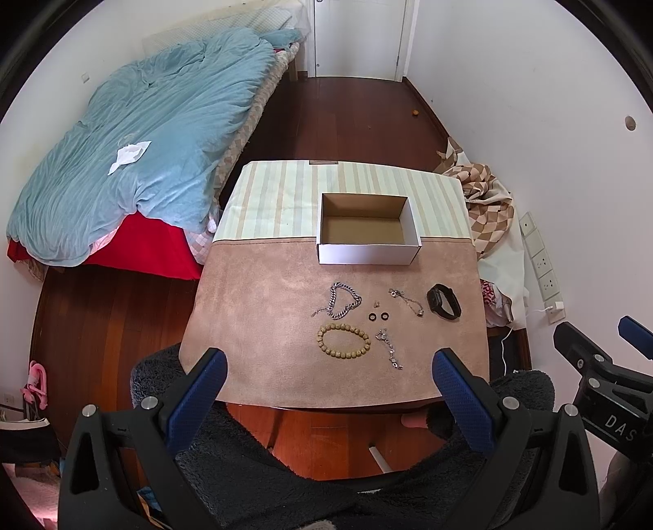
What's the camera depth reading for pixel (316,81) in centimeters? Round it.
183 cm
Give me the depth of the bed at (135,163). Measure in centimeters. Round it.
40 cm
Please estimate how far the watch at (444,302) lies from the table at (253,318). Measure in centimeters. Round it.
36 cm
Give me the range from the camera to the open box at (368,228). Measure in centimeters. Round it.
51 cm
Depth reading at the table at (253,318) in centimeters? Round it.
43 cm
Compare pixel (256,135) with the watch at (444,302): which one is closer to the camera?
the watch at (444,302)
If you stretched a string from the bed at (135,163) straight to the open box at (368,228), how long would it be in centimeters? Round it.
56 cm
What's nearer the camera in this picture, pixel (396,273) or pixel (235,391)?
pixel (235,391)
